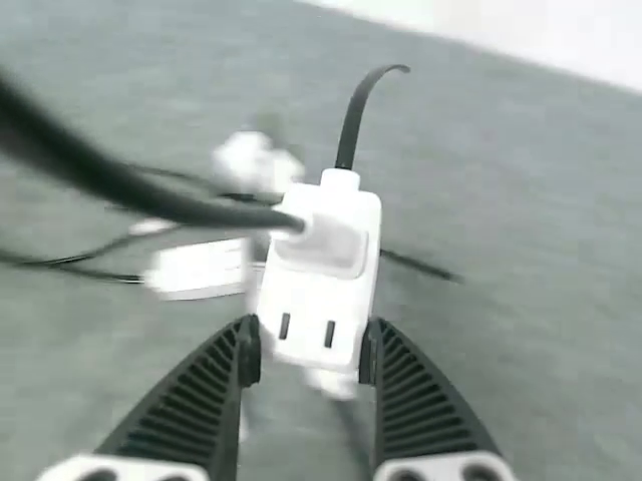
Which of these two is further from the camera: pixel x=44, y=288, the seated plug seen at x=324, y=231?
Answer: Pixel x=44, y=288
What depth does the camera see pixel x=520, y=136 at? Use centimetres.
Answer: 38.2cm
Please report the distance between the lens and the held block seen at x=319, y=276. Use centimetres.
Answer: 12.5cm
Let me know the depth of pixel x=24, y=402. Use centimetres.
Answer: 24.0cm
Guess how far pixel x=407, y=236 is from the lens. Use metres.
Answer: 0.323m
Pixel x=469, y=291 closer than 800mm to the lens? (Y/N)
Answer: Y
